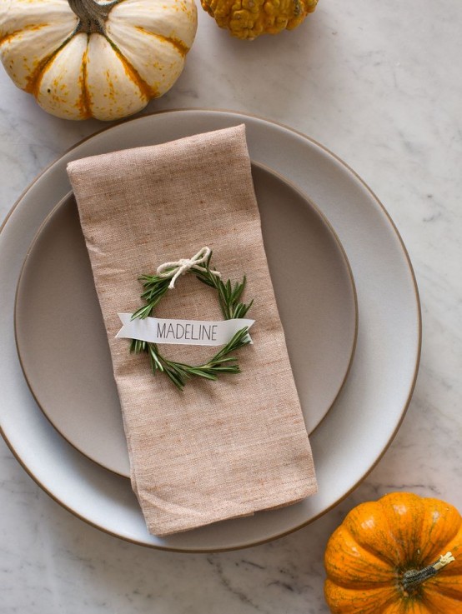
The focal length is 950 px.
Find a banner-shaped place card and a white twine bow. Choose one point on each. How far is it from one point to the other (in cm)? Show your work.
Banner-shaped place card: at (181, 330), depth ~ 61.4 cm
White twine bow: at (185, 267), depth ~ 60.5 cm
Offset in the image plane ~ 4.1 cm
Depth offset = 61.4 - 60.5 = 0.9 cm
Total distance = sqrt(offset in the image plane**2 + depth offset**2) = sqrt(4.1**2 + 0.9**2) = 4.2 cm
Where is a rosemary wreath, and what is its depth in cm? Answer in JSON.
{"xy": [227, 310], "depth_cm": 61.3}
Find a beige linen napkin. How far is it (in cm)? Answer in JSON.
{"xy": [228, 412], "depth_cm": 61.7}
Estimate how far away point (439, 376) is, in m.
0.681
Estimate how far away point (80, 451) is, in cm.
61.6
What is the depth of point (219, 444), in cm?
61.6
